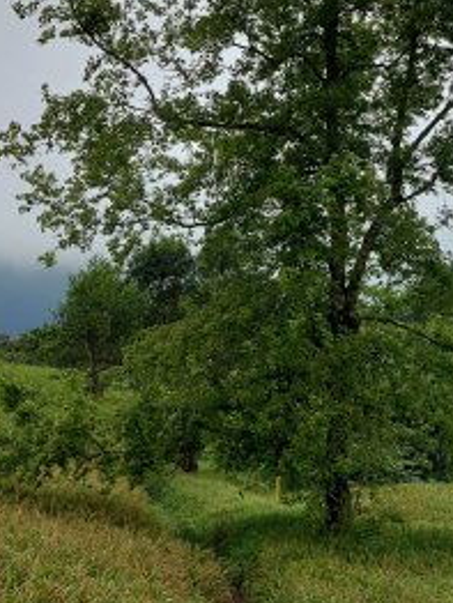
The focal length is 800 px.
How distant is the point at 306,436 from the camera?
15.4 m

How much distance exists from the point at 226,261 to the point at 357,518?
6.56m

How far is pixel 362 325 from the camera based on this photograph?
18.2 meters

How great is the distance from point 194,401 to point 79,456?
307cm

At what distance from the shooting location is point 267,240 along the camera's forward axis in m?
17.3

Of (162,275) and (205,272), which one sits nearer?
(205,272)

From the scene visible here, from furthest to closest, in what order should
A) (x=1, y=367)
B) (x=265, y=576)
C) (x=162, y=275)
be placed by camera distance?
(x=1, y=367), (x=162, y=275), (x=265, y=576)

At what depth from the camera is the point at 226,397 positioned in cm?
1696

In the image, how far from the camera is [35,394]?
19448 millimetres

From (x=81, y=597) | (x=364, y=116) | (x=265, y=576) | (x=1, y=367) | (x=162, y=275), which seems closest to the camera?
(x=81, y=597)

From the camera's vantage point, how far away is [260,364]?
54.3 ft

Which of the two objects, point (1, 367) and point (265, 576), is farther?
point (1, 367)

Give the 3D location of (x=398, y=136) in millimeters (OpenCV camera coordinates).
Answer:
(3799, -3623, 17219)

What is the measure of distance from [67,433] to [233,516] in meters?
6.62

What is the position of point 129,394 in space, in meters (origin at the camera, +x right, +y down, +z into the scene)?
(-2.17, 2.04, 19.02)

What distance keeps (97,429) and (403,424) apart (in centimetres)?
660

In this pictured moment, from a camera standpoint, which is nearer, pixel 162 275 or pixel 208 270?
pixel 208 270

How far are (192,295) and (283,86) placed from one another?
5.48m

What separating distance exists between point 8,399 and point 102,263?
149 inches

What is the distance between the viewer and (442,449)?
1718 centimetres

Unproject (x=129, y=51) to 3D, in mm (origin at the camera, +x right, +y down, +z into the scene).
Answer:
(-2018, -5203, 16394)

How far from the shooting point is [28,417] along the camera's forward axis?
18.7m

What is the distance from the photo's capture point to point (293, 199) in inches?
606
